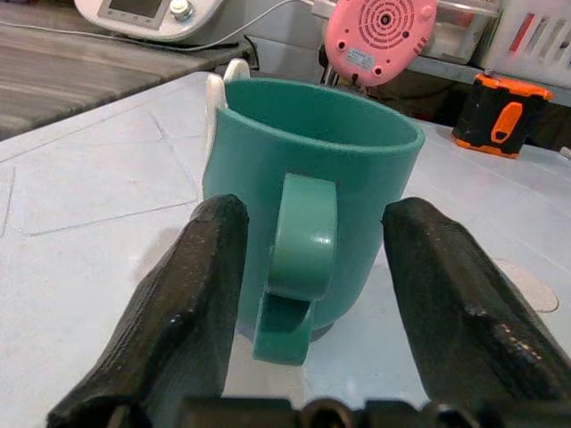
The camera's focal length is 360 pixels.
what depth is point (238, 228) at About 9.3 cm from the camera.
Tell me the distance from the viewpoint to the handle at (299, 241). Roughly 8.3 cm from the viewpoint.
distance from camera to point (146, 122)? Roughly 34.8 cm.
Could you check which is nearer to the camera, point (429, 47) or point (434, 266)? Point (434, 266) is closer.
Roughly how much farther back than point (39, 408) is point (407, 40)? Close to 37.2 cm.
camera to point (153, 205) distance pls Around 22.6 cm.
